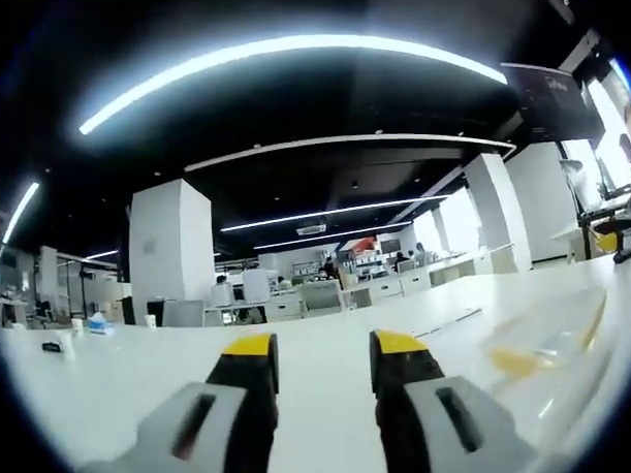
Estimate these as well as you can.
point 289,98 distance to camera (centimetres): 215.1
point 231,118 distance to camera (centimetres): 222.9
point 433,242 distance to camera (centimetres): 505.8
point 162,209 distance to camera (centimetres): 255.9
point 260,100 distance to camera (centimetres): 208.8
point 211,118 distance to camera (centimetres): 212.5
